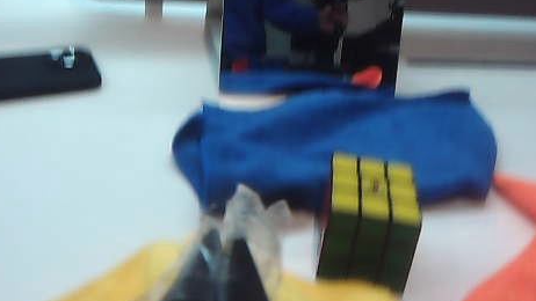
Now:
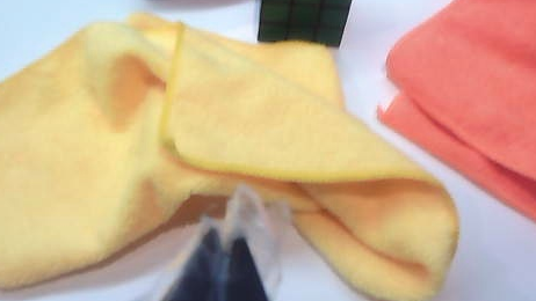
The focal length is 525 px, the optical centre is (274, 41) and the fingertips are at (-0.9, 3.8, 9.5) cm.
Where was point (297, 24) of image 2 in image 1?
[359, 262]
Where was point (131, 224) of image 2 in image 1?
out of view
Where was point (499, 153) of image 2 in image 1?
out of view
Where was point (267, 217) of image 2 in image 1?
out of view
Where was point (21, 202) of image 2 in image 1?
out of view
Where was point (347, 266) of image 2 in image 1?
out of view
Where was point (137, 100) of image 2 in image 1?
out of view
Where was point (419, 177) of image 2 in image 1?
out of view
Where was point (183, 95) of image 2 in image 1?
out of view
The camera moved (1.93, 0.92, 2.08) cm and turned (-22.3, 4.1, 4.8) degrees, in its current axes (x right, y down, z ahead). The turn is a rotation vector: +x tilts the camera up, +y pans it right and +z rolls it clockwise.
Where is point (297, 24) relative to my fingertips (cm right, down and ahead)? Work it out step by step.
Match in image 1: (359, 262)
Lens distortion: small
With the camera's turn undone = (359, 262) rotated by (22.3, -4.1, -4.8) degrees = (324, 40)
Shift in x = 324 - 297 = 27 px
Pixels from centre = 324 - 274 = 50 px
Depth = (focal length · move right - pixels from centre · move ahead) / shift = (525 · 1.93 - 50 · 2.08) / 27 = (1013.25 - 104) / 27 = 909.25 / 27 = 33.7 cm
Right of the camera = (x - centre x) · depth / focal length = (297 - 274) · 33.7 / 525 = 1.5 cm
Down from the camera = (y - centre y) · depth / focal length = (24 - 41) · 33.7 / 525 = -1.1 cm
Offset = (right, down, depth) - fingertips = (1.5, -1.1, 33.7) - (-0.9, 3.8, 9.5) = (2.4, -4.9, 24.2) cm
Is that point where the fingertips would close? no
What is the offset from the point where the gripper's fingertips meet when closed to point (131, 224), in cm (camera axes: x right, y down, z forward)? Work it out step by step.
Match in image 1: out of view, so can't triangulate
Depth by eye ≈ 23.3 cm
Right of the camera = (x - centre x) · depth / focal length = (131 - 274) · 23.3 / 525 = -6.3 cm
Down from the camera = (y - centre y) · depth / focal length = (224 - 41) · 23.3 / 525 = 8.1 cm
Offset = (right, down, depth) - fingertips = (-6.3, 8.1, 23.3) - (-0.9, 3.8, 9.5) = (-5.4, 4.3, 13.8) cm
Is that point where the fingertips would close? no
